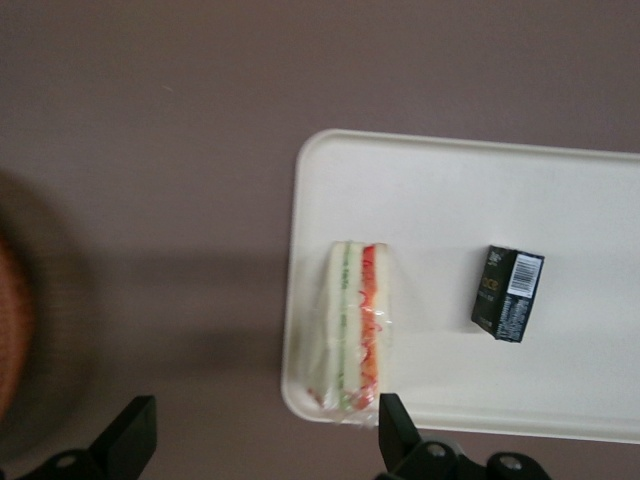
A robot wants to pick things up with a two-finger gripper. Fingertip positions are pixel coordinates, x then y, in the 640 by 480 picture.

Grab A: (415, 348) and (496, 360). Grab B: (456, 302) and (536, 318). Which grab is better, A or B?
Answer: B

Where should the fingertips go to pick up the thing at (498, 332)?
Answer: [[465, 279], [539, 297]]

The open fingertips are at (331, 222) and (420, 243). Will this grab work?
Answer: No

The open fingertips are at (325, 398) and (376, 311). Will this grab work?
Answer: No

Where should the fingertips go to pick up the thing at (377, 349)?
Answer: [[306, 344], [400, 363]]

